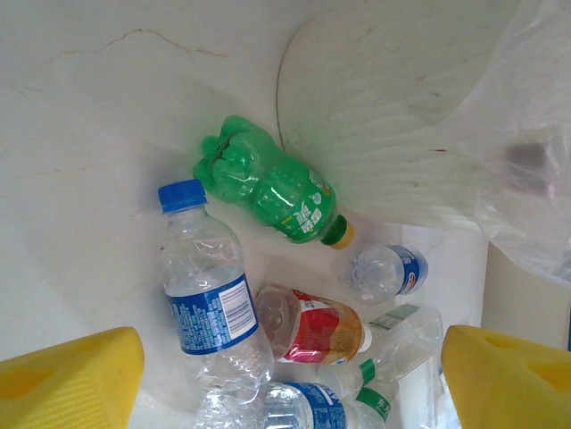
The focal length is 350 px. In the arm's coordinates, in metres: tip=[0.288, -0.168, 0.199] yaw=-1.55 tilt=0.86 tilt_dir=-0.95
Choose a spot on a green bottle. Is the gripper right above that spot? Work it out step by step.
Green bottle: at (268, 189)
Where the gripper would land: (98, 269)
Offset right in the picture: about 0.097 m
Offset up in the picture: about 0.051 m
Picture right, in the arm's axes = (cos(yaw), sin(yaw)) = (cos(-1.55), sin(-1.55)) = (0.021, -1.000)
Picture up, in the arm's axes = (-sin(yaw), cos(yaw)) = (1.000, 0.021)
Move = offset right * picture right + offset up * picture up = 0.097 * (0.021, -1.000) + 0.051 * (1.000, 0.021) = (0.053, -0.096) m
New position = tip + move = (0.288, -0.168) + (0.053, -0.096) = (0.341, -0.264) m
Distance to move = sqrt(0.053^2 + (-0.096)^2) = 0.110 m
Lined up (within 0.02 m)? 0.110 >= 0.02, so no
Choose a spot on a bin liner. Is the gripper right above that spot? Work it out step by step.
Bin liner: at (526, 143)
Where the gripper would land: (98, 269)
Offset right in the picture: about 0.119 m
Offset up in the picture: about 0.064 m
Picture right, in the arm's axes = (cos(yaw), sin(yaw)) = (cos(-1.55), sin(-1.55)) = (0.021, -1.000)
Picture up, in the arm's axes = (-sin(yaw), cos(yaw)) = (1.000, 0.021)
Move = offset right * picture right + offset up * picture up = 0.119 * (0.021, -1.000) + 0.064 * (1.000, 0.021) = (0.066, -0.118) m
New position = tip + move = (0.288, -0.168) + (0.066, -0.118) = (0.354, -0.286) m
Distance to move = sqrt(0.066^2 + (-0.118)^2) = 0.135 m
Lined up (within 0.02 m)? 0.135 >= 0.02, so no
